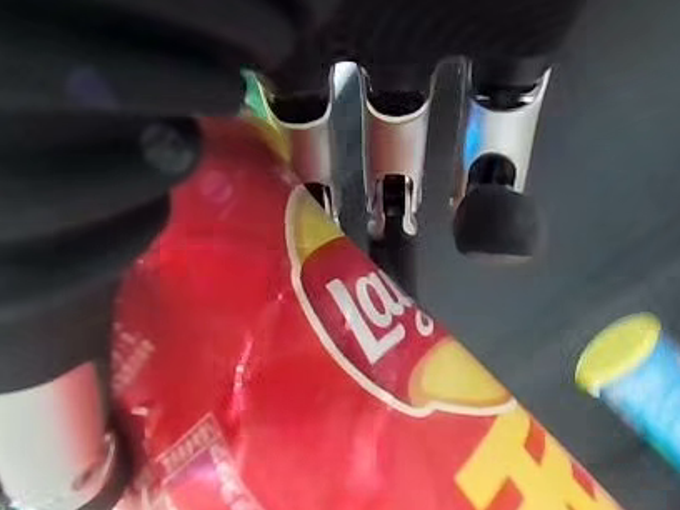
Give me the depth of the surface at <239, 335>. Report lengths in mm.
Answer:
97
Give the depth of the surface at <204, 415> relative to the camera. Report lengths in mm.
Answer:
95
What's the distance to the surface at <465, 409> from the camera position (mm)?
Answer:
93
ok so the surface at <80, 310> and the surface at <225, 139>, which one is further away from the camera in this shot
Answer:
surface at <225, 139>
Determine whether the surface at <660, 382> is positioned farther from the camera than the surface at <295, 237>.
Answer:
Yes
